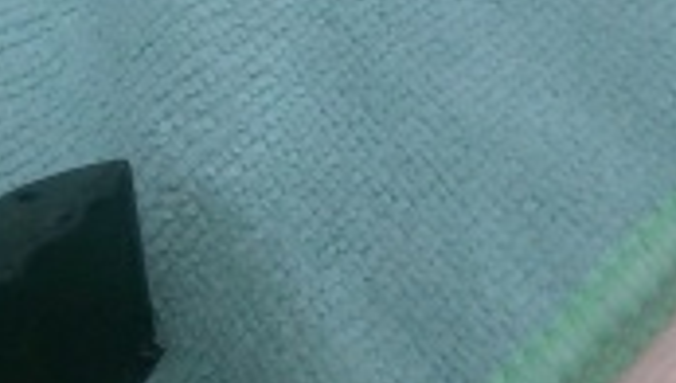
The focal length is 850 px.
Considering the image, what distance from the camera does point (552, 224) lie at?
0.09 m

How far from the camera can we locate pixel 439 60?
9.3 cm

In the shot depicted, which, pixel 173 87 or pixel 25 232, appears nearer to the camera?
pixel 25 232

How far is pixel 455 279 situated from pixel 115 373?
0.03 meters

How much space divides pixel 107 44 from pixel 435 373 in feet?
0.17

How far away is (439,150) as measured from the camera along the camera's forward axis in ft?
0.29

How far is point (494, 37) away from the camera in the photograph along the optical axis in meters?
0.09

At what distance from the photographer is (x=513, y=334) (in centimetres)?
8.3

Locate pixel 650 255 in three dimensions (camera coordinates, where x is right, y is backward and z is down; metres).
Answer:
(0.032, -0.083, 0.007)

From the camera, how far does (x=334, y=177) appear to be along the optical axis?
0.09 m

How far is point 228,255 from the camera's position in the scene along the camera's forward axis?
0.09 m

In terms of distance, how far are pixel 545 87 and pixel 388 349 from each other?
33mm

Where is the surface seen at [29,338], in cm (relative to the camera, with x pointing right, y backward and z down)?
(-2.4, -7.2, 1.1)

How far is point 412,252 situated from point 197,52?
1.29 inches

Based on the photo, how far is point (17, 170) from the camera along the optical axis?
0.318ft

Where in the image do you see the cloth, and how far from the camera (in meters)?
(435, 5), 0.096 meters
